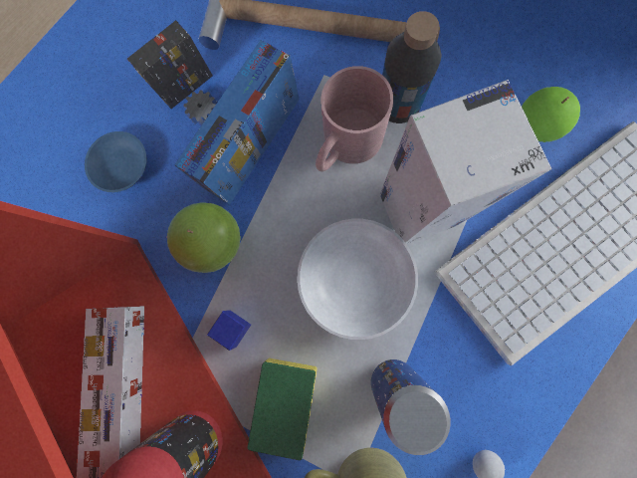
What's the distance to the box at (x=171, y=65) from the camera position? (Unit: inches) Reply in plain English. The picture puts the box at (x=171, y=65) at a depth of 17.2 in.
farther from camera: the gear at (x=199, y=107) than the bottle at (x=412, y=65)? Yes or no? yes
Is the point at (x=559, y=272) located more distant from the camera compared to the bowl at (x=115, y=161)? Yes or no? no
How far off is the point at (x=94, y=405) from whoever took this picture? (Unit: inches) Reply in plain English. From the lens, the point at (x=94, y=405) is about 15.5 in away.
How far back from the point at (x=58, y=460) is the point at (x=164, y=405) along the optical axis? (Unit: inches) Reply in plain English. The point at (x=164, y=405) is farther from the camera than the point at (x=58, y=460) by 9.0 in.
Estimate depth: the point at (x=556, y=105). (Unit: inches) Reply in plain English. From the lens, the point at (x=556, y=105) is about 16.1 in away.
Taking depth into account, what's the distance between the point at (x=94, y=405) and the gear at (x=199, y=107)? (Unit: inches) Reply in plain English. Measured in 3D, the distance from the point at (x=94, y=405) to the gear at (x=199, y=107) is 14.5 in.
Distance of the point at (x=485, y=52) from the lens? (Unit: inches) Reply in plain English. In this image, the depth of the point at (x=485, y=52) is roughly 19.0 in.
